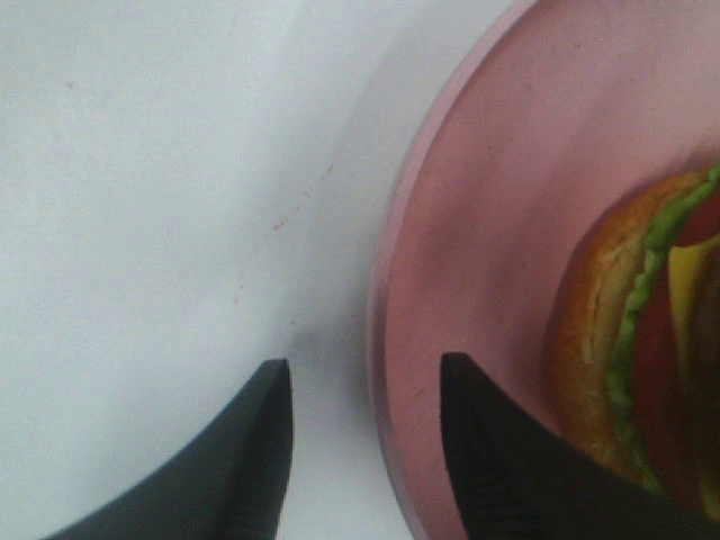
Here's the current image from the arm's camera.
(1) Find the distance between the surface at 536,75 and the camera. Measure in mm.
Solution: 150 millimetres.
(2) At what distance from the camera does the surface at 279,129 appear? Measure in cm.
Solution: 14.5 centimetres.
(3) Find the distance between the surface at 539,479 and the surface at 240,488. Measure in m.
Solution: 0.038 metres.
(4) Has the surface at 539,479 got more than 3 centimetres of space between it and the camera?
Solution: Yep.
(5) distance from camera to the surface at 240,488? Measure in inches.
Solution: 2.9 inches.
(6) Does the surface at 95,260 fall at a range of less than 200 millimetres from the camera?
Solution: Yep.
